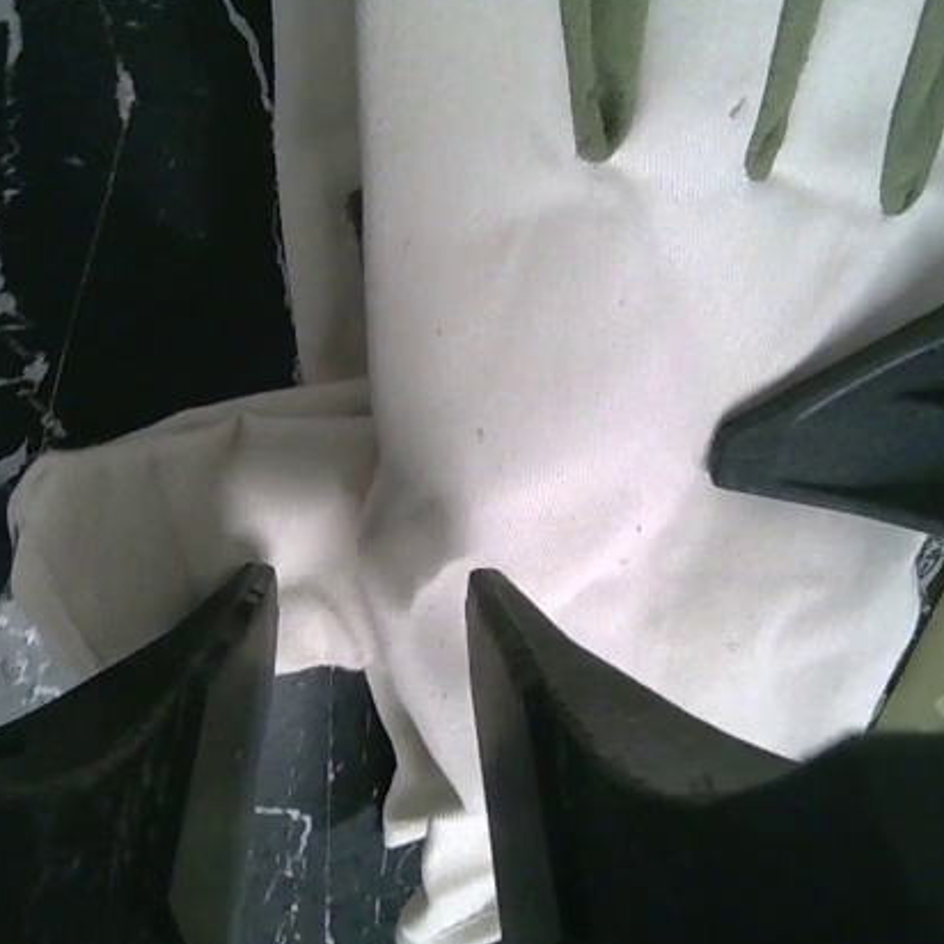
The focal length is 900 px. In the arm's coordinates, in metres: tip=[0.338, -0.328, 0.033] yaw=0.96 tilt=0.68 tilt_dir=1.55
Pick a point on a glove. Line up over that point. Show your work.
Glove: pixel (622, 372)
Spot straight below the gripper: (369, 585)
Offset right in the image ≈ 0.050 m
Offset up in the image ≈ 0.029 m
Image right, in the arm's axes = (cos(yaw), sin(yaw)) = (cos(0.96), sin(0.96)) = (0.574, 0.819)
Image up, in the arm's axes = (-sin(yaw), cos(yaw)) = (-0.819, 0.574)
Move = offset right × image right + offset up × image up = 0.050 × (0.574, 0.819) + 0.029 × (-0.819, 0.574) = (0.005, 0.058) m
New position = tip + move = (0.338, -0.328) + (0.005, 0.058) = (0.343, -0.270) m
Length of the move = √(0.005² + 0.058²) = 0.058 m
Lined up already (within 0.02 m)? 0.058 ≥ 0.02, so no
